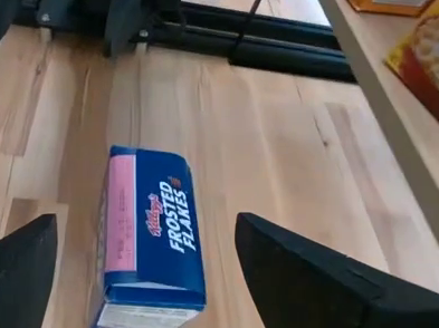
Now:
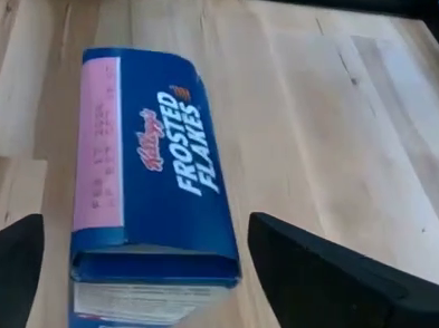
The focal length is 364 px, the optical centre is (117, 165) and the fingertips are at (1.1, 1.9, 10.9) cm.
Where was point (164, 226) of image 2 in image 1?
[160, 271]
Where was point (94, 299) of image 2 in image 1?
[113, 315]
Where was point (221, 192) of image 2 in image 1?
[197, 250]
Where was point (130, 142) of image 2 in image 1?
[141, 216]
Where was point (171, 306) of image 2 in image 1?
[164, 322]
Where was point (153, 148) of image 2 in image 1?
[155, 221]
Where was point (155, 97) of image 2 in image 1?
[158, 185]
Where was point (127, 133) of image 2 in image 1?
[140, 210]
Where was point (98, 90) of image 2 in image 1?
[121, 179]
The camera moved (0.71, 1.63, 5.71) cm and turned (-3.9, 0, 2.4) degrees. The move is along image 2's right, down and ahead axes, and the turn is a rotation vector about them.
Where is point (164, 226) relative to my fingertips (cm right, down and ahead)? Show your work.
Match in image 1: (160, 271)
Lens distortion: small
Without the rotation = (160, 271) rotated by (3.9, 0, -2.4) degrees = (163, 243)
Disparity in y = 243 - 226 = 17 px
Pixels from centre = 243 - 165 = 78 px
Depth = (focal length * move down - pixels from centre * move ahead) / disparity = (364 * 1.63 - 78 * 5.71) / 17 = (593.32 - 445.38) / 17 = 147.94 / 17 = 8.7 cm
Right of the camera = (x - centre x) * depth / focal length = (164 - 117) * 8.7 / 364 = 1.1 cm
Down from the camera = (y - centre y) * depth / focal length = (226 - 165) * 8.7 / 364 = 1.5 cm
From the fingertips = (right, down, depth) - fingertips = (1.1, 1.5, 8.7) - (1.1, 1.9, 10.9) = (0.0, -0.4, -2.2) cm
Between the fingers? maybe
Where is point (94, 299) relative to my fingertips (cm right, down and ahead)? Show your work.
Match in image 1: (113, 315)
Lens distortion: small
Without the rotation = (113, 315) rotated by (3.9, 0, -2.4) degrees = (119, 287)
Disparity in x = 119 - 94 = 25 px
Pixels from centre = 119 - 117 = 2 px
Depth = (focal length * move right - pixels from centre * move ahead) / disparity = (364 * 0.71 - 2 * 5.71) / 25 = (258.44 - 11.42) / 25 = 247.02 / 25 = 9.9 cm
Right of the camera = (x - centre x) * depth / focal length = (94 - 117) * 9.9 / 364 = -0.6 cm
Down from the camera = (y - centre y) * depth / focal length = (299 - 165) * 9.9 / 364 = 3.6 cm
From the fingertips = (right, down, depth) - fingertips = (-0.6, 3.6, 9.9) - (1.1, 1.9, 10.9) = (-1.7, 1.7, -1.0) cm
Between the fingers? maybe
